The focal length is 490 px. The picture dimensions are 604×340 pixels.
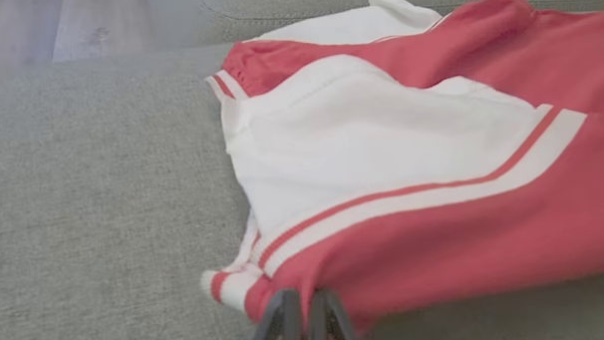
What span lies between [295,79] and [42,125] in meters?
0.121

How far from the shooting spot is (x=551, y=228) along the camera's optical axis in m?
0.143

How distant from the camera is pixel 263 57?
277 mm

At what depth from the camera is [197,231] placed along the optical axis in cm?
17.2

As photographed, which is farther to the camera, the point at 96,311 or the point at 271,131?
the point at 271,131

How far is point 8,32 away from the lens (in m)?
1.435

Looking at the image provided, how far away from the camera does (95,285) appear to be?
151 millimetres

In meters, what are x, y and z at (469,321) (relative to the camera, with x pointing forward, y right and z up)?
(0.143, 0.051, -0.046)

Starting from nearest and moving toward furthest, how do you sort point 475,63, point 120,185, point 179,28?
point 120,185 → point 475,63 → point 179,28

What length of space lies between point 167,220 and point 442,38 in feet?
0.647

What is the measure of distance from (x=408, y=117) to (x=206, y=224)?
88 millimetres

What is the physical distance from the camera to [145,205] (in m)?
0.183

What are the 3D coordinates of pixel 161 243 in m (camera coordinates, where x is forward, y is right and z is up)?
(0.167, -0.048, -0.025)

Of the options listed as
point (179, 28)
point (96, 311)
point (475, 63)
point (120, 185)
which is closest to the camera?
point (96, 311)

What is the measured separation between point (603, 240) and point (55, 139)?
21.9cm

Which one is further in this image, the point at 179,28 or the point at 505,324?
the point at 179,28

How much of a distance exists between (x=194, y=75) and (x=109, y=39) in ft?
4.056

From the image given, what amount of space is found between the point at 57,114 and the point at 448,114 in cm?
18.3

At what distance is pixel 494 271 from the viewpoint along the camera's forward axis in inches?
5.05

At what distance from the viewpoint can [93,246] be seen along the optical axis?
165mm

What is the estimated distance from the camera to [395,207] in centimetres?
12.9

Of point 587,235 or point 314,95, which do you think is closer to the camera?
point 587,235

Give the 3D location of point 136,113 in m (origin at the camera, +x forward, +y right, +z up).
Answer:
(0.245, -0.079, 0.026)
